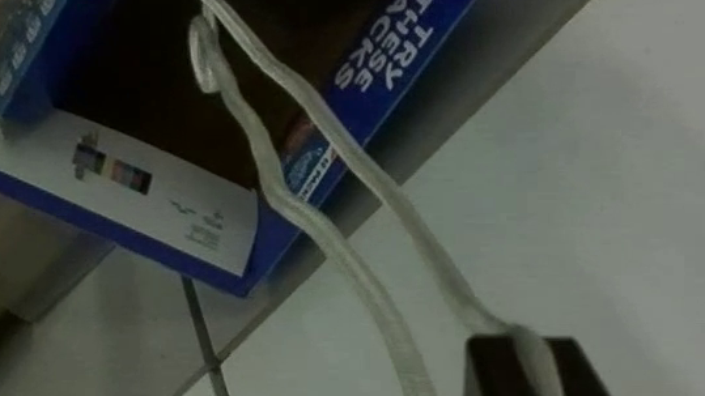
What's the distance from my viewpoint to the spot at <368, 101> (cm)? roughly 49.9 cm
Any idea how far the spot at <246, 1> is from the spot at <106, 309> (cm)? roughly 23.5 cm
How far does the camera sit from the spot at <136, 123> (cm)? roughly 68.3 cm
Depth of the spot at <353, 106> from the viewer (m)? roughly 0.509 m
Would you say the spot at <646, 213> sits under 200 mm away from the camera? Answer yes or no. no
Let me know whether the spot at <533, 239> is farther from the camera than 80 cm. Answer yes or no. no
